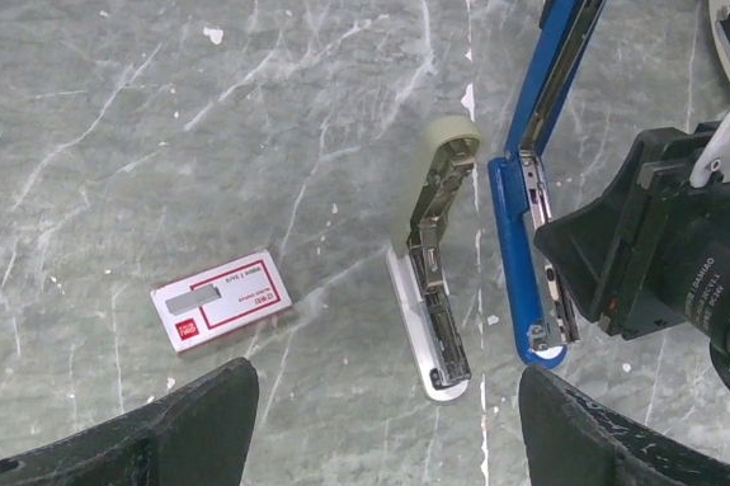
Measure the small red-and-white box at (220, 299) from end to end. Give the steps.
Physical size ≈ 6.7 cm
Opposite edges: (163, 322), (278, 276)
Size in the image = sqrt((278 - 163)^2 + (322 - 276)^2) = 124 px
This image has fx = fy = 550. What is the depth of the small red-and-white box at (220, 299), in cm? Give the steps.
Depth = focal length * physical size / size in the image = 550 * 6.7 / 124 = 29.7 cm
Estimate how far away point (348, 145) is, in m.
0.366
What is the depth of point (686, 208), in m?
0.228
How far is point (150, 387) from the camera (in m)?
0.303
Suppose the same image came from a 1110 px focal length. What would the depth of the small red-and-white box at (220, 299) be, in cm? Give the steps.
Depth = focal length * physical size / size in the image = 1110 * 6.7 / 124 = 60.0 cm
